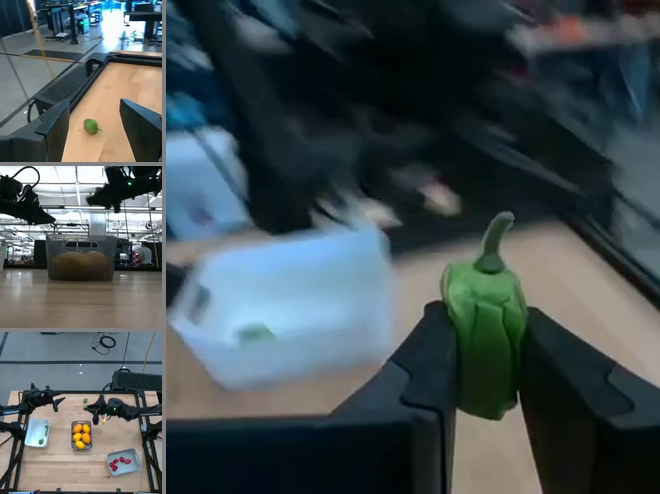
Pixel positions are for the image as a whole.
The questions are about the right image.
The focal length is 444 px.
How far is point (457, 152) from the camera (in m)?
0.304
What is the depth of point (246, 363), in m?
0.409
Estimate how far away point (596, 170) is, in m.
0.275
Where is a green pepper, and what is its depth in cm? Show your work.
Pixel: (486, 334)
Opposite edges: (453, 322), (527, 312)
Size in pixels = √((527 - 453)² + (322 - 312)²) = 75 px
Actual size ≈ 1.6 cm
Distance from the camera = focal length × actual size / size in pixels = 444 × 1.6 / 75 = 9.5 cm
